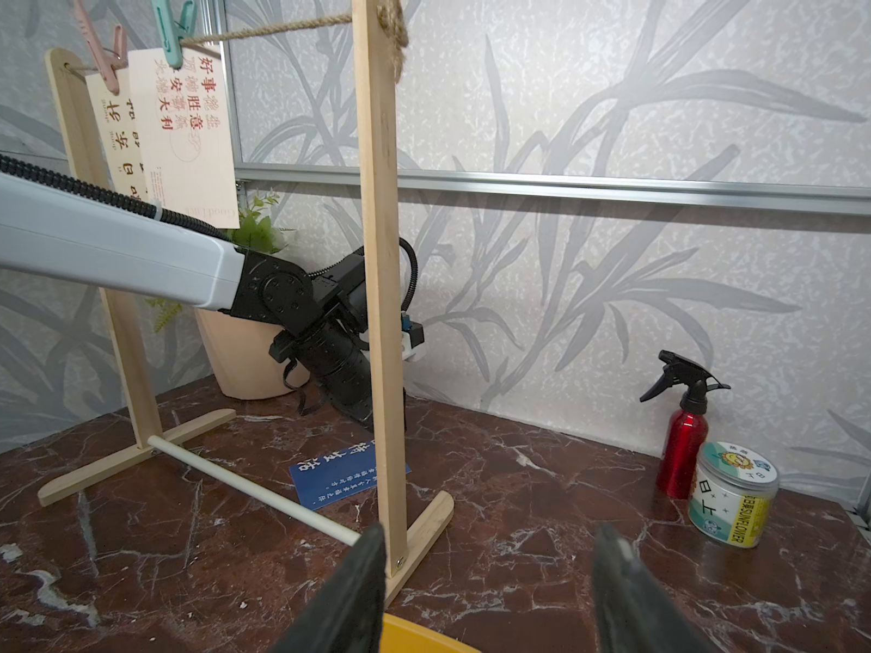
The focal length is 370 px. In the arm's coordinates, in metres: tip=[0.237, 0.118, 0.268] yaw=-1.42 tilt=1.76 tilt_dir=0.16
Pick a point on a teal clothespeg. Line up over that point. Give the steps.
Teal clothespeg: at (173, 50)
Going straight down, the gripper lands: below the picture
Error right in the picture ≈ -0.275 m
Error up in the picture ≈ 0.275 m
Picture right, in the arm's axes = (cos(yaw), sin(yaw)) = (cos(-1.42), sin(-1.42)) = (0.150, -0.989)
Picture up, in the arm's axes = (-sin(yaw), cos(yaw)) = (0.989, 0.150)
Move = error right * picture right + error up * picture up = -0.275 * (0.150, -0.989) + 0.275 * (0.989, 0.150) = (0.231, 0.313) m
Goal = tip + move = (0.237, 0.118) + (0.231, 0.313) = (0.468, 0.431) m
Length of the move = sqrt(0.231^2 + 0.313^2) = 0.389 m
Lined up already (within 0.02 m)? 0.389 >= 0.02, so no
